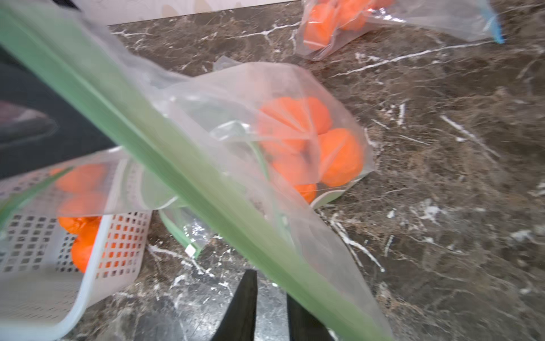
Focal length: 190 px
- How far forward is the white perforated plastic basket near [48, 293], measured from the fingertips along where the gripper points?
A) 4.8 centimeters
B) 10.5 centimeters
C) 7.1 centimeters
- B
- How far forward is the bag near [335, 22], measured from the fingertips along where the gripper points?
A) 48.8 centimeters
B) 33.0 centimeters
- B
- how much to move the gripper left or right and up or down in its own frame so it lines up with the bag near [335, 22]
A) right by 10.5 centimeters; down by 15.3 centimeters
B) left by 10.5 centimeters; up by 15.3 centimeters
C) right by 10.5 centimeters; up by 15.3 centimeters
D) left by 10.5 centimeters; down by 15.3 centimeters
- C
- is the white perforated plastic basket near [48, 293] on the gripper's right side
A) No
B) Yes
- A
